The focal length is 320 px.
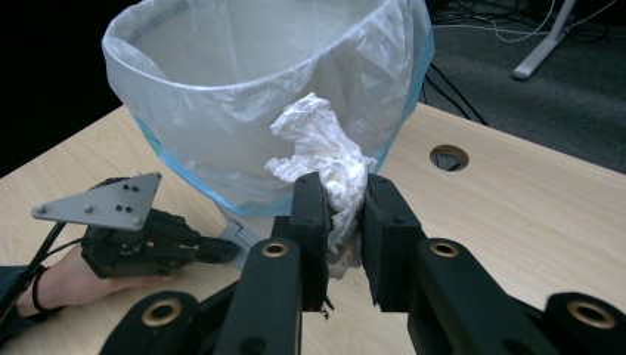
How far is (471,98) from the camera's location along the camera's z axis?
1.427 m

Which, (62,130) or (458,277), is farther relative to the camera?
(62,130)

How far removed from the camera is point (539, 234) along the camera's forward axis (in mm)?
346

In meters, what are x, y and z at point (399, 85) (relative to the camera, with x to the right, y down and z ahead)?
(0.058, -0.061, 0.214)

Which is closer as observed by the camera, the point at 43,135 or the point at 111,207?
the point at 111,207

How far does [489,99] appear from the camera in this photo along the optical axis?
1.407 metres

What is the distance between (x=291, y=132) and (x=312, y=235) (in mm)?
60

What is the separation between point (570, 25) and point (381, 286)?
7.021ft

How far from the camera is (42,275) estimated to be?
317mm

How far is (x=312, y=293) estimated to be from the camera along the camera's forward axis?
8.0 cm

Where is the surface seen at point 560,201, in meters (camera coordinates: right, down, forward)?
(0.286, 0.029, 0.368)

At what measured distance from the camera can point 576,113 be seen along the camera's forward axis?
1.294 meters

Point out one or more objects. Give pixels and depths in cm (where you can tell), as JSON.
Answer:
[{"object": "clear plastic bag", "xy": [244, 89]}, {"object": "crumpled white tissue", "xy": [321, 157], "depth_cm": 12.1}]

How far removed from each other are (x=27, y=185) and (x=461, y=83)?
158.7cm

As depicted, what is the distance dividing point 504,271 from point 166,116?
34.1 cm

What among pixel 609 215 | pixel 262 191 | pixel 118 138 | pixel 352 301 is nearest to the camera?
pixel 262 191

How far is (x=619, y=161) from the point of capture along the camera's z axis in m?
1.122

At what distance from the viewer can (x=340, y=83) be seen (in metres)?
0.197
